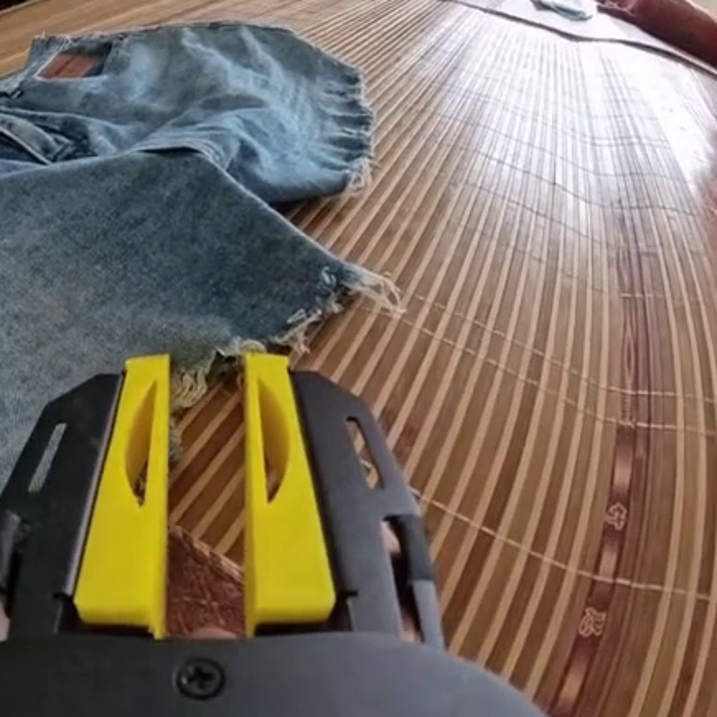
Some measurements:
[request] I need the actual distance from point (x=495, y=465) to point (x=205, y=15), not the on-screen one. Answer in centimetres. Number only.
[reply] 79.9
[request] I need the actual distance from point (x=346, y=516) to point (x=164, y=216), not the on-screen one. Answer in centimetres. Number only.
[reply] 21.3
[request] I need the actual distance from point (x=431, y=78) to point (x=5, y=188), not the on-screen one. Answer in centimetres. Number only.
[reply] 48.7
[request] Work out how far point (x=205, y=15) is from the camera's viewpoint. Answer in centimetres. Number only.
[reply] 61.7
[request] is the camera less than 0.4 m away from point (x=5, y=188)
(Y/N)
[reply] Y.
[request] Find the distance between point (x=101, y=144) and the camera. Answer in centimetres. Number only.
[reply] 27.8
